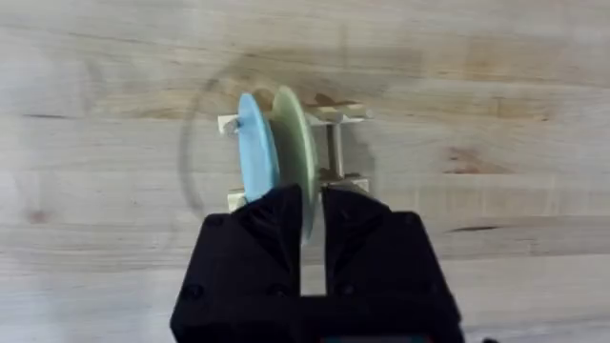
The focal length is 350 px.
Measured from the camera, the farther of the dish rack at 344,113 and the surface at 570,181 is the surface at 570,181.
The depth at the surface at 356,156 is 32.8 cm.
The surface at 82,30 appears at a camera distance of 27.6 cm.
The surface at 375,38 lies at roughly 31.3 cm from the camera.
Measured from the camera, the surface at 539,231 is 37.2 cm away.
